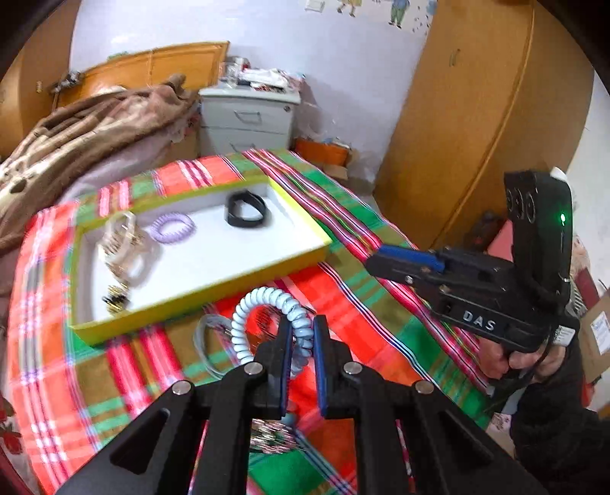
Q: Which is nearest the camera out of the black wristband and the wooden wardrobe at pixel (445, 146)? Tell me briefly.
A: It looks like the black wristband is nearer.
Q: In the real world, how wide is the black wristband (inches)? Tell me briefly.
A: Close to 2.1 inches.
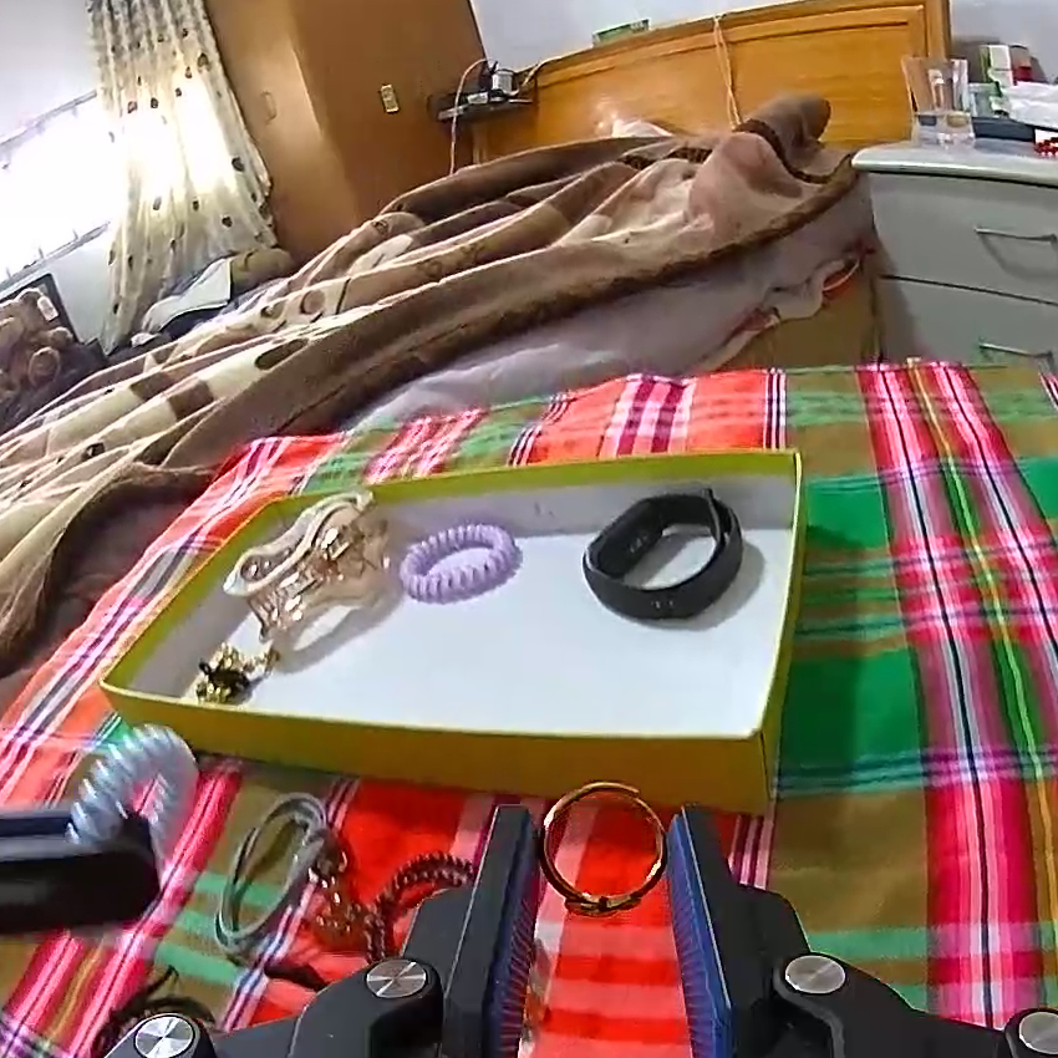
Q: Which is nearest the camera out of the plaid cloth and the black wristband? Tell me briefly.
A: It looks like the plaid cloth is nearer.
